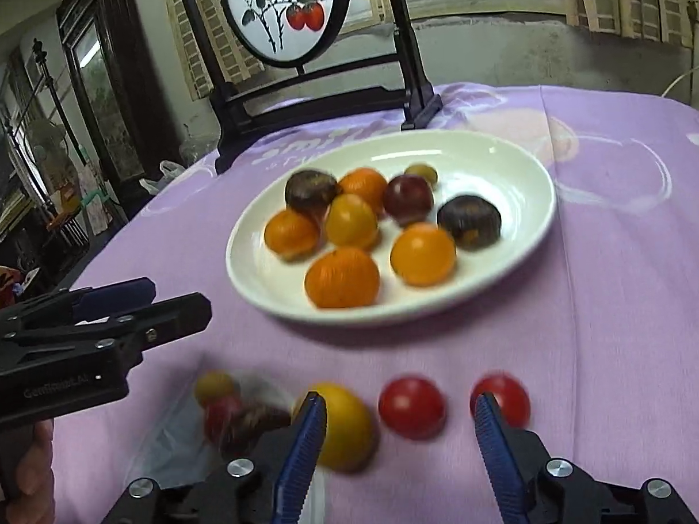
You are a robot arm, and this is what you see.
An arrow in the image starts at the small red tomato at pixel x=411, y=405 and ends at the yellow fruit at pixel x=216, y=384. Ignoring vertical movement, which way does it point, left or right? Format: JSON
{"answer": "left"}
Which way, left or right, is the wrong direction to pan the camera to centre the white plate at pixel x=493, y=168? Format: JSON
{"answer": "left"}
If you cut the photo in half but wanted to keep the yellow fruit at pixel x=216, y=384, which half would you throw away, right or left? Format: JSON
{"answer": "right"}
